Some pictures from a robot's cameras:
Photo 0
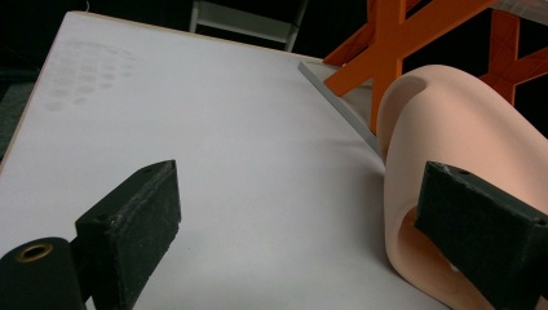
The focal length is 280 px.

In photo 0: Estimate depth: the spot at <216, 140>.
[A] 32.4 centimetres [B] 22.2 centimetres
[B] 22.2 centimetres
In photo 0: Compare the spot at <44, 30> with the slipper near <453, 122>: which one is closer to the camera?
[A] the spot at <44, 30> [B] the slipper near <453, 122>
[B] the slipper near <453, 122>
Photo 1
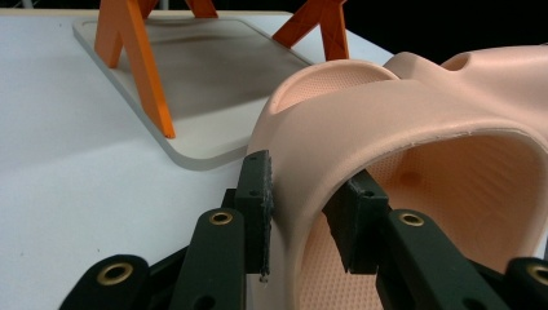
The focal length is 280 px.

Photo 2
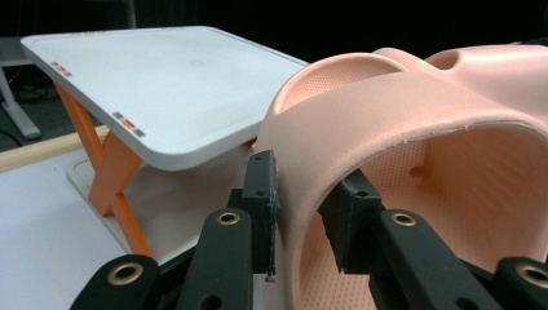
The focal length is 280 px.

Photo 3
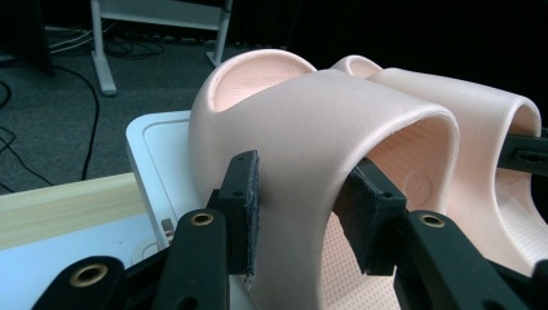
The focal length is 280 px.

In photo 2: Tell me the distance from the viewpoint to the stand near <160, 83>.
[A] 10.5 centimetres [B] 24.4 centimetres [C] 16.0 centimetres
[B] 24.4 centimetres
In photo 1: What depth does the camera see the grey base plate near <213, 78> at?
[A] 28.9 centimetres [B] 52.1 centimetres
[A] 28.9 centimetres
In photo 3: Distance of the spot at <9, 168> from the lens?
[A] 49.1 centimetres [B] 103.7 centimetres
[B] 103.7 centimetres
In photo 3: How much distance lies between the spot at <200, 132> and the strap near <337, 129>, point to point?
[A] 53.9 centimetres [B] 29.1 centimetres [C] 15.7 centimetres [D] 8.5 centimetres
[D] 8.5 centimetres
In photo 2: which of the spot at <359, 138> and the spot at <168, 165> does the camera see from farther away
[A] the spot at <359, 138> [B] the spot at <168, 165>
[B] the spot at <168, 165>
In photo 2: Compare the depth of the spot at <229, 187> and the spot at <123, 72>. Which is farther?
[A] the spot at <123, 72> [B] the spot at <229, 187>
[B] the spot at <229, 187>
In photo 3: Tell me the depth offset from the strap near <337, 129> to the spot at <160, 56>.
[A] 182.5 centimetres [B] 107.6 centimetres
[A] 182.5 centimetres
